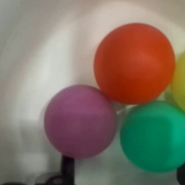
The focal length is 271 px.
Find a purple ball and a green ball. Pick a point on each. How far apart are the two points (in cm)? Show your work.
Purple ball: at (81, 122), depth ~ 13.3 cm
Green ball: at (158, 136), depth ~ 13.2 cm
Difference across the image ~ 3.8 cm
Depth difference = 13.3 - 13.2 = 0.1 cm
Distance = sqrt(difference across the image**2 + depth difference**2) = sqrt(3.8**2 + 0.1**2) = 3.8 cm
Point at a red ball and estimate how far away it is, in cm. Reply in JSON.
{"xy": [134, 63], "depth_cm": 11.7}
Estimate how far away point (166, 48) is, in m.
0.120
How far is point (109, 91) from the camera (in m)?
0.128
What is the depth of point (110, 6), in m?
0.140
